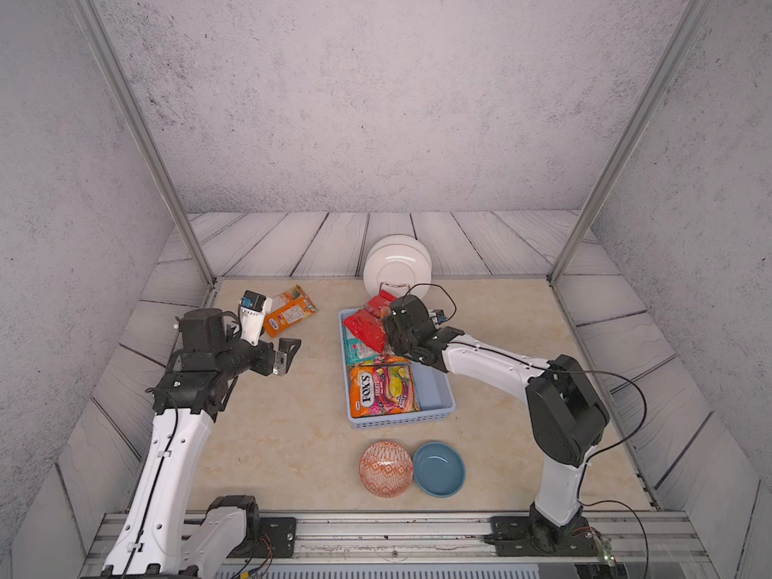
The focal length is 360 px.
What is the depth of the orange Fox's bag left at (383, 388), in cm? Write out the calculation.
Edge pixels: (381, 364), (385, 413)
Physical size ≈ 12.3 cm
Size in the image = √((385 - 381)² + (413 - 364)²) = 49 px
Depth = focal length × physical size / size in the image = 360 × 12.3 / 49 = 90.4 cm
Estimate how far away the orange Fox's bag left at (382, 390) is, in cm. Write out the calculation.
Edge pixels: (350, 392), (413, 387)
Physical size ≈ 15.9 cm
Size in the image = √((413 - 350)² + (392 - 387)²) = 63 px
Depth = focal length × physical size / size in the image = 360 × 15.9 / 63 = 90.9 cm
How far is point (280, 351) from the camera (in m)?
0.664
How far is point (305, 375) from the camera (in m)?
0.994
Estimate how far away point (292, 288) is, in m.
1.193
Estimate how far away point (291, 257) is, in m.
1.210
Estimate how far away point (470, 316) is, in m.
1.130
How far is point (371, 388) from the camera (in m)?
0.903
